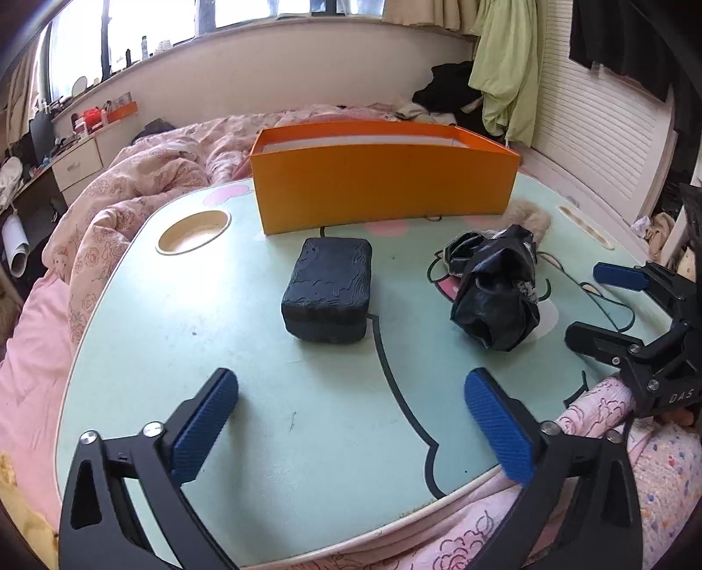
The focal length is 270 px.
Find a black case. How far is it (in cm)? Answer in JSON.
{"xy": [327, 295], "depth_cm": 12.3}
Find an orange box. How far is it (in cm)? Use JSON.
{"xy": [340, 172], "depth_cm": 18.0}
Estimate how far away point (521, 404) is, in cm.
7.6
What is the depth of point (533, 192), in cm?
29.4
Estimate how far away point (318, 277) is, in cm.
13.1
